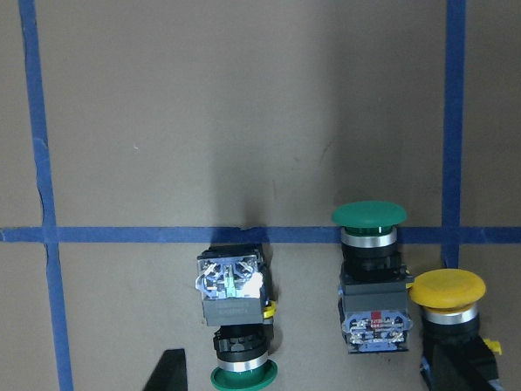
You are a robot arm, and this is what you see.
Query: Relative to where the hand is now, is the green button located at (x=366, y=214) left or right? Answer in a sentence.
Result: To line up with the green button located at (x=366, y=214), the gripper must shift right.
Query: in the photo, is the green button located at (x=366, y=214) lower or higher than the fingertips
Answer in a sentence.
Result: In the photo, the green button located at (x=366, y=214) appears higher than the fingertips.
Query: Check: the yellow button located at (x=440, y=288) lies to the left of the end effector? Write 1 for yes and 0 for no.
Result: 0
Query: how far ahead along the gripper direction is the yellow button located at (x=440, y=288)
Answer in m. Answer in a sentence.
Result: The approach-axis offset between the TCP and the yellow button located at (x=440, y=288) is 0.054 m.
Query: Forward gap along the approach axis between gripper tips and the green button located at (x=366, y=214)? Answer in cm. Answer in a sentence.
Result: Measured along the approach axis, the fingertips are short of the green button located at (x=366, y=214) by 5.2 cm.
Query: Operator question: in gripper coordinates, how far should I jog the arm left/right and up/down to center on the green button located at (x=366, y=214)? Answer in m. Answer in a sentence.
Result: It's 0.034 m right and 0.050 m up in the gripper's frame.
